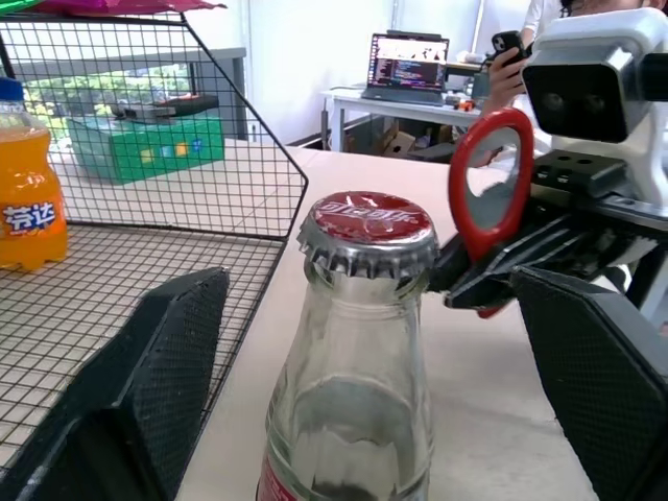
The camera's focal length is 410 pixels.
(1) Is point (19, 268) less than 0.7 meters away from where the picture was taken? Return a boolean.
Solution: true
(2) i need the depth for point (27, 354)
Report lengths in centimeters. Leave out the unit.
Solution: 27.7
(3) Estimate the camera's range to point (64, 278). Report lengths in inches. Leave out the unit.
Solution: 14.2
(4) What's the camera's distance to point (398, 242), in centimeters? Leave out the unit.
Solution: 8.7
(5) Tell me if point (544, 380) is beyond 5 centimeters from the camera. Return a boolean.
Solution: true
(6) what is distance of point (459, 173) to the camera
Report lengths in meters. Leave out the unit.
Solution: 0.137
